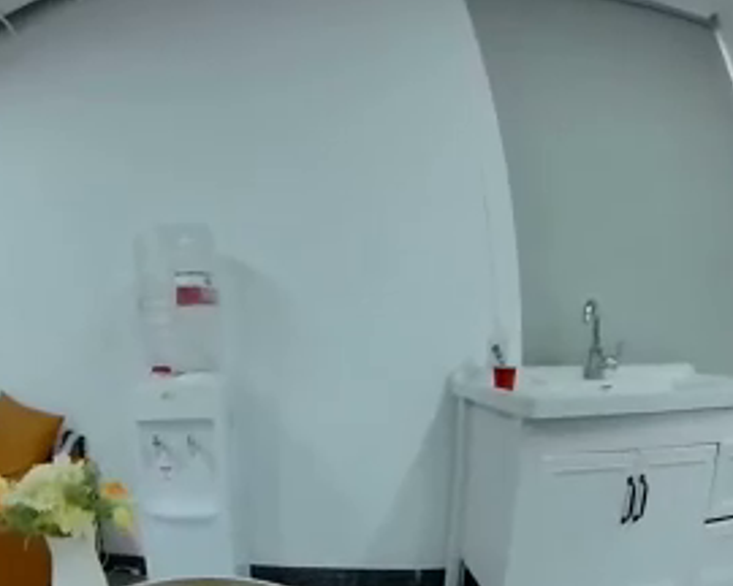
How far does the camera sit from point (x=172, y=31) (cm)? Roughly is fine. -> 153 cm
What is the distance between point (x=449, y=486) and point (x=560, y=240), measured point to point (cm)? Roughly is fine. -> 97 cm
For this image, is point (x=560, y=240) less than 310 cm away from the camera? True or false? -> True
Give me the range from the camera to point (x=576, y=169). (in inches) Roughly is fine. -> 64 in
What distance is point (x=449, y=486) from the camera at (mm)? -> 1378 mm
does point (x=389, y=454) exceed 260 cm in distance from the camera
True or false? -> False
